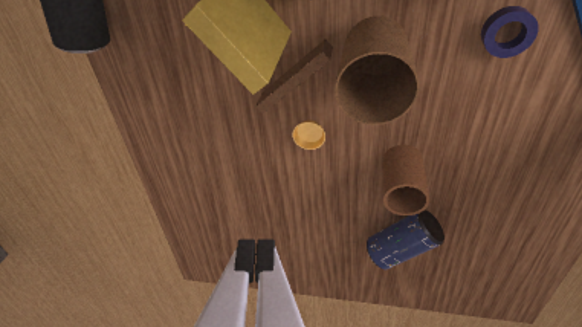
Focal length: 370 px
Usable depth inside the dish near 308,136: 12 millimeters
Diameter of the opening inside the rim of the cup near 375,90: 82 millimeters
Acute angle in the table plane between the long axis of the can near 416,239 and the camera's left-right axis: 51 degrees
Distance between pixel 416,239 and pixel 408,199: 94 millimeters
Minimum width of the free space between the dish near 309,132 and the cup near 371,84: 96 millimeters
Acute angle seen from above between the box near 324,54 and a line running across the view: 44 degrees
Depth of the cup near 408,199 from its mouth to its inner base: 87 millimeters
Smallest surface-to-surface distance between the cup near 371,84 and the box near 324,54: 13 millimeters
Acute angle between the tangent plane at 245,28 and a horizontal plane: 90 degrees
